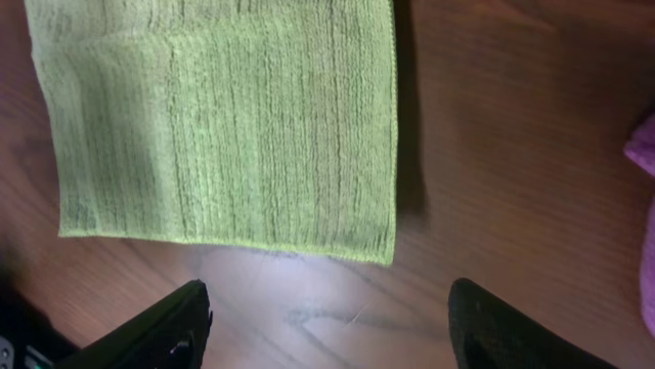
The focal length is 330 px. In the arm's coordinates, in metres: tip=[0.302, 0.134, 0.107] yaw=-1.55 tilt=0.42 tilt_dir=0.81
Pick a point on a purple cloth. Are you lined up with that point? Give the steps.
Purple cloth: at (640, 148)
Going straight down, the gripper lands at: (378, 221)
Error right in the picture ~ 0.121 m
Error up in the picture ~ 0.042 m
Picture right, in the arm's axes = (cos(yaw), sin(yaw)) = (cos(-1.55), sin(-1.55)) = (0.021, -1.000)
Picture up, in the arm's axes = (-sin(yaw), cos(yaw)) = (1.000, 0.021)
Move = error right * picture right + error up * picture up = 0.121 * (0.021, -1.000) + 0.042 * (1.000, 0.021) = (0.045, -0.120) m
Target = tip + move = (0.302, 0.134) + (0.045, -0.120) = (0.347, 0.014) m
Distance to move = sqrt(0.045**2 + (-0.120)**2) = 0.128 m
Lined up (within 0.02 m)? 0.128 >= 0.02, so no
